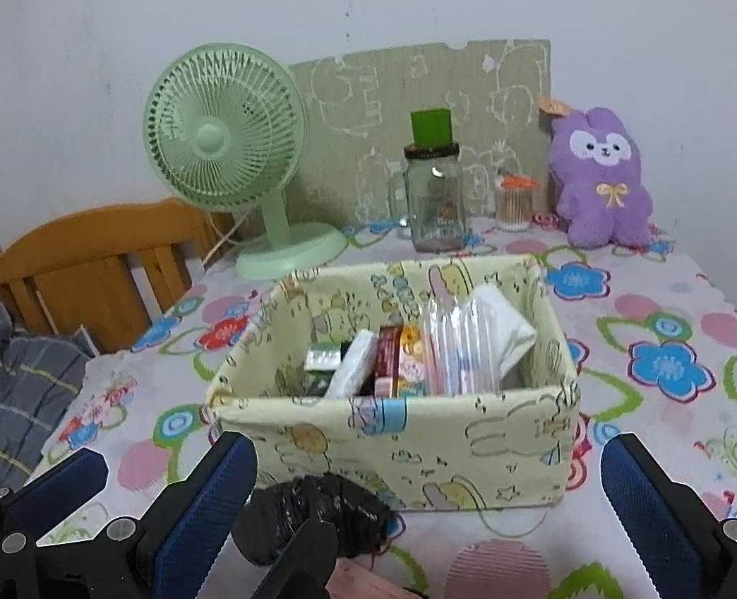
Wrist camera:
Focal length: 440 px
- The spot at (590,191): less than 0.9 m from camera? Yes or no?
- Yes.
- Camera distance of the spot at (502,313)?
- 0.269 m.
- what's the real distance the spot at (590,191) to the spot at (270,335)
- 0.438 m.
